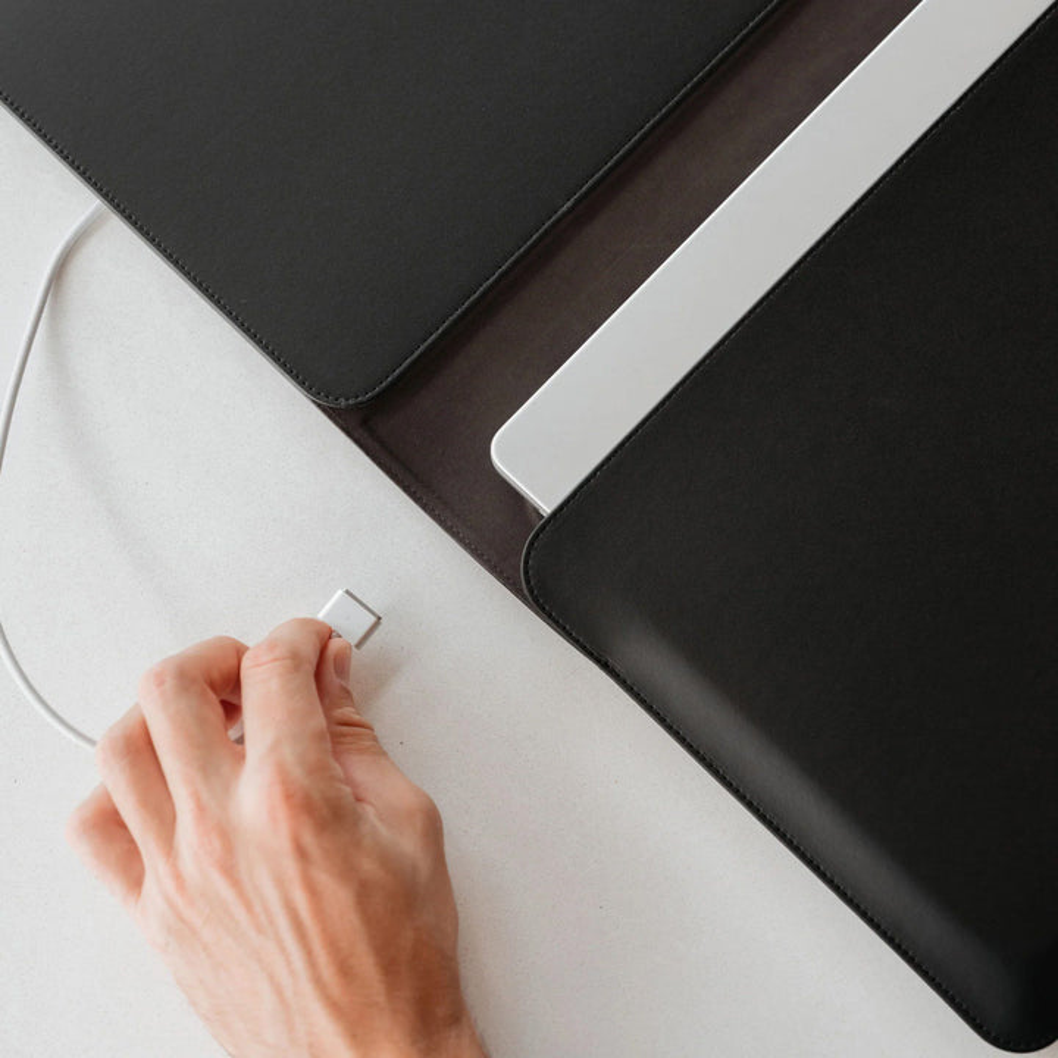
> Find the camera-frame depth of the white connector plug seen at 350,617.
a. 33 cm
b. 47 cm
b
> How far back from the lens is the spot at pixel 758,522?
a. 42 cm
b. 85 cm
a
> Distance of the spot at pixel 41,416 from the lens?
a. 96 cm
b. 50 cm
b
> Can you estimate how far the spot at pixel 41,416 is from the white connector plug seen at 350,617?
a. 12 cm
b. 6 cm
a
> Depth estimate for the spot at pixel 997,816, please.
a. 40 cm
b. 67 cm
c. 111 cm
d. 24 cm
a
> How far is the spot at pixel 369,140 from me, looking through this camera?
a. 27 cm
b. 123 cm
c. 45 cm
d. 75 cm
c
